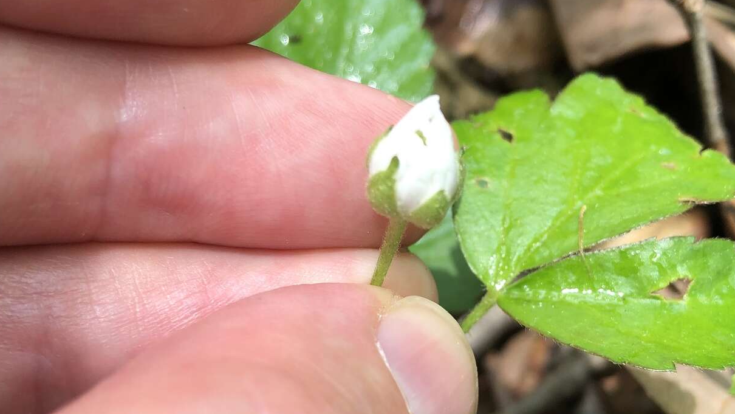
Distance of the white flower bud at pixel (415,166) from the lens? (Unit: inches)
4.4 inches.
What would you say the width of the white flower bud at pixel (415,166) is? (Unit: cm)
1.0 centimeters.
